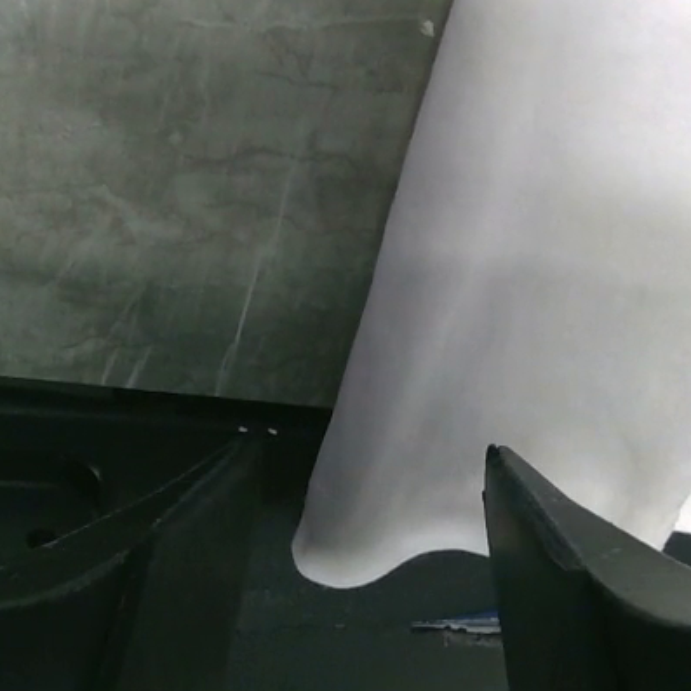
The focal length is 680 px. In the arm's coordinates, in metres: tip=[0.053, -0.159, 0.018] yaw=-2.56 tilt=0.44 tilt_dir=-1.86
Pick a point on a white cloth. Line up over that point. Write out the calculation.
White cloth: at (669, 248)
Spot straight below the gripper: (361, 434)
Gap right in the picture ≈ 0.076 m
Gap up in the picture ≈ 0.034 m
Picture right, in the arm's axes = (cos(yaw), sin(yaw)) = (cos(-2.56), sin(-2.56)) = (-0.836, -0.549)
Picture up, in the arm's axes = (-sin(yaw), cos(yaw)) = (0.549, -0.836)
Move = gap right × picture right + gap up × picture up = 0.076 × (-0.836, -0.549) + 0.034 × (0.549, -0.836) = (-0.045, -0.070) m
New position = tip + move = (0.053, -0.159) + (-0.045, -0.070) = (0.008, -0.229) m
Distance to move = √((-0.045)² + (-0.070)²) = 0.083 m
Lined up before the move (within 0.02 m)? 0.083 ≥ 0.02, so no
